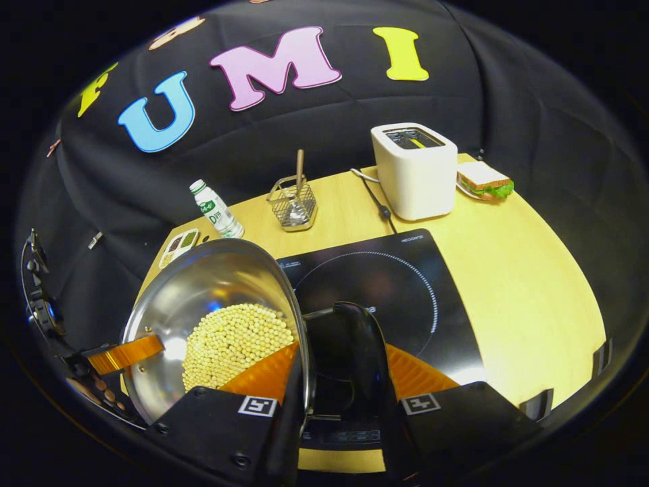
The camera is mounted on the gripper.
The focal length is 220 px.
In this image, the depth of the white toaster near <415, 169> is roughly 314 mm.
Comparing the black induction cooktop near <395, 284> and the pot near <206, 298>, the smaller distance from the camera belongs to the pot.
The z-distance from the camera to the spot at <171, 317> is 211 mm.
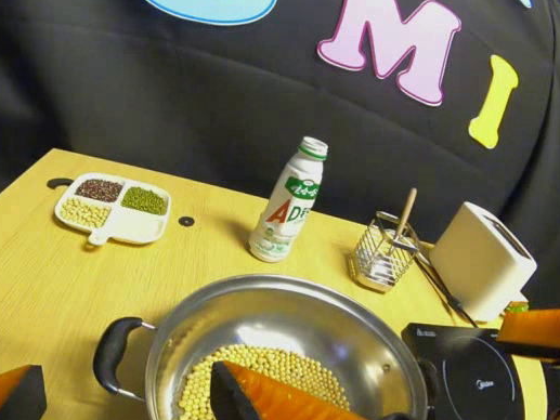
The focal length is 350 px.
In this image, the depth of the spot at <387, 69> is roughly 725 mm.
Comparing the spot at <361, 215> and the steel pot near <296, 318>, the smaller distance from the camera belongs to the steel pot near <296, 318>.
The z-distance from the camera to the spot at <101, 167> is 581 mm.
